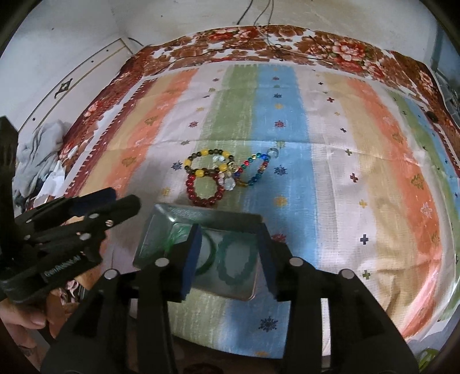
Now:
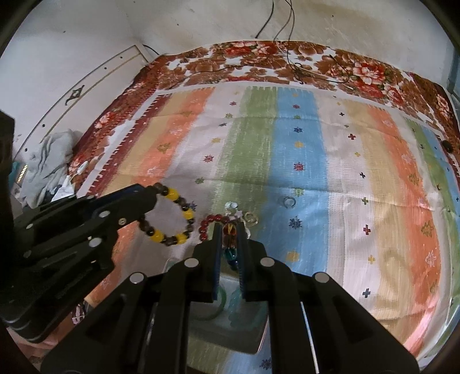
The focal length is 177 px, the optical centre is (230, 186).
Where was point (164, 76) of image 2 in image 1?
[149, 64]
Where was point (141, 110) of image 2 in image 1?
[128, 95]
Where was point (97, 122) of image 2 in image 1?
[85, 111]
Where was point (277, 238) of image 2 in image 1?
[263, 185]
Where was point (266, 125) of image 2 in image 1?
[248, 94]
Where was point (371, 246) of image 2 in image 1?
[361, 192]
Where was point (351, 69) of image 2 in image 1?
[331, 47]
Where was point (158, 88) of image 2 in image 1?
[144, 75]
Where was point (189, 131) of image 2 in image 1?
[174, 105]
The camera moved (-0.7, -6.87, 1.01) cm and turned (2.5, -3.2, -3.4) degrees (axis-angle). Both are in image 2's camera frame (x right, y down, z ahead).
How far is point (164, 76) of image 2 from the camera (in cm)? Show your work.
In image 1: (149, 64)
Lens distortion: too large to triangulate
Depth ~ 73.1 cm
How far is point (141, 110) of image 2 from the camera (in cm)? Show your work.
In image 1: (128, 95)
Lens distortion: too large to triangulate
Depth ~ 59.0 cm
